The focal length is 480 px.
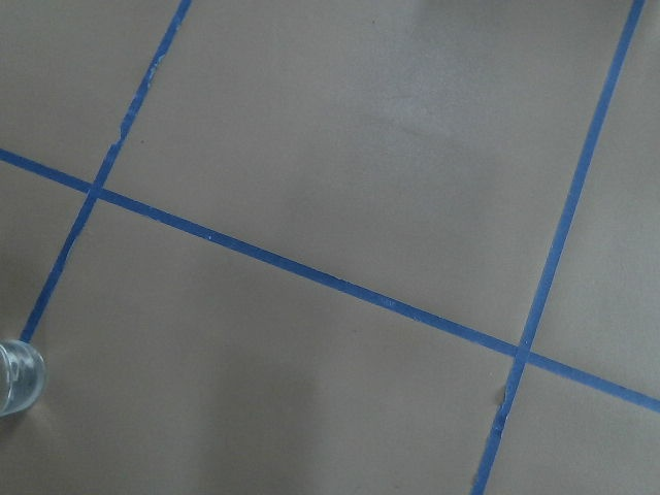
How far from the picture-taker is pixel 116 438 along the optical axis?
1.303 feet

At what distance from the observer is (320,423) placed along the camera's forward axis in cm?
40.0

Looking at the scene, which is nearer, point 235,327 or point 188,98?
point 235,327

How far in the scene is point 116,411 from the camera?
1.314 feet

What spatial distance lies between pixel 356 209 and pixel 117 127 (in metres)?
0.232

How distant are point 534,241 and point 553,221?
1.01 inches

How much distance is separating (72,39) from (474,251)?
0.422m

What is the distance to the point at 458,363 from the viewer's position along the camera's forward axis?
407 millimetres

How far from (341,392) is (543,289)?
197 mm

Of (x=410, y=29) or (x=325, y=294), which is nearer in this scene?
(x=325, y=294)

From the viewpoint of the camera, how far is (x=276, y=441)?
39.8 centimetres

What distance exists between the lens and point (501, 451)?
15.62 inches

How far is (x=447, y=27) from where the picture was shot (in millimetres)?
451

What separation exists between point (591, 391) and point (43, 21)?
0.600 m

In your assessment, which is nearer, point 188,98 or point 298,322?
point 298,322

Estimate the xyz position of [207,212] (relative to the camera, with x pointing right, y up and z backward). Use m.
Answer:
(-0.110, 0.029, -0.425)

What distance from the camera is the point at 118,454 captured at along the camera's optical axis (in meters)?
0.396

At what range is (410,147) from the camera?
1.424 ft

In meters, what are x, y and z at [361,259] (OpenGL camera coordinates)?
(0.027, -0.012, -0.420)

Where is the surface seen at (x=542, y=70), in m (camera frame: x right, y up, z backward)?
(0.198, 0.164, -0.445)

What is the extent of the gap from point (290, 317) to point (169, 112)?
0.714ft
